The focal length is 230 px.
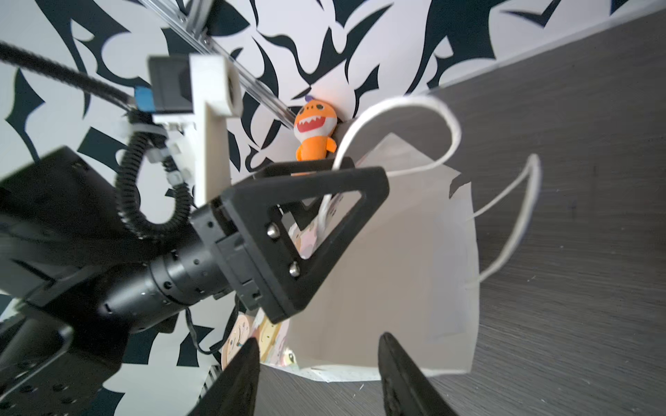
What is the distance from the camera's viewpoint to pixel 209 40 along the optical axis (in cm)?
60.8

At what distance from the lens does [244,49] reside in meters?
0.600

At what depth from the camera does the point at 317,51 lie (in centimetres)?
53.0

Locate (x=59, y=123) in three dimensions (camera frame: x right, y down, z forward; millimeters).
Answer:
(-511, -160, 461)

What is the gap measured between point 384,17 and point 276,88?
1.212 feet

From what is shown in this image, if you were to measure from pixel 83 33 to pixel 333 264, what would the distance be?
2.353 feet

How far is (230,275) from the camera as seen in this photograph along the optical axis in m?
0.123

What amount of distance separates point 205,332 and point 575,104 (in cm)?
84.5

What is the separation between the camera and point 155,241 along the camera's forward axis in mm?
151

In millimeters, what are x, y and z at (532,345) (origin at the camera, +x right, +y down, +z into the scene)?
(213, 126, 232)

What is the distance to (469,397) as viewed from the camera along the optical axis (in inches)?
9.83

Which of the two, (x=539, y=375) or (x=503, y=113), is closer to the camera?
(x=539, y=375)

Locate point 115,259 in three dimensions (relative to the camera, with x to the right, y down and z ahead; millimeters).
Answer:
(-120, 27, 138)

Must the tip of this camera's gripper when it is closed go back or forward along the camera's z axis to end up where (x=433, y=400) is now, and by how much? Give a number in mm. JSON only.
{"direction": "back", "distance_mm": 34}

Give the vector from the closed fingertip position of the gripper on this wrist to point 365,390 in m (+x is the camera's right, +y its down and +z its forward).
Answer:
(0.069, 0.190, 0.236)

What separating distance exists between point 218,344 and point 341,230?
0.706 meters

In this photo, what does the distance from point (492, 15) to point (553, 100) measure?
160 millimetres

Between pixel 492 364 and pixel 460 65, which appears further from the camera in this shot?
pixel 460 65

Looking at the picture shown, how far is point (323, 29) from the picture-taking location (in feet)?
1.572

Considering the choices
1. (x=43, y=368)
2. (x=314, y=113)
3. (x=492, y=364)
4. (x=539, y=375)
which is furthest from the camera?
(x=314, y=113)

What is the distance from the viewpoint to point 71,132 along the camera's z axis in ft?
1.549

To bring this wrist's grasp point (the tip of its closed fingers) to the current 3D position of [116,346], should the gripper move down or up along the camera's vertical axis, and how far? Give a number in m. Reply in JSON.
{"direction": "down", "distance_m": 0.036}

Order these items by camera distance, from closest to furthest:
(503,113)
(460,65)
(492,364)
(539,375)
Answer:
(539,375)
(492,364)
(503,113)
(460,65)

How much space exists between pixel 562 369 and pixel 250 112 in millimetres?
778

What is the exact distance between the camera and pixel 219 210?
0.411 ft

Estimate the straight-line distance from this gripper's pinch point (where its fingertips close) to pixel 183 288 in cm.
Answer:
10.6

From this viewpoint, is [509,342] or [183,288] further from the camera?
[509,342]
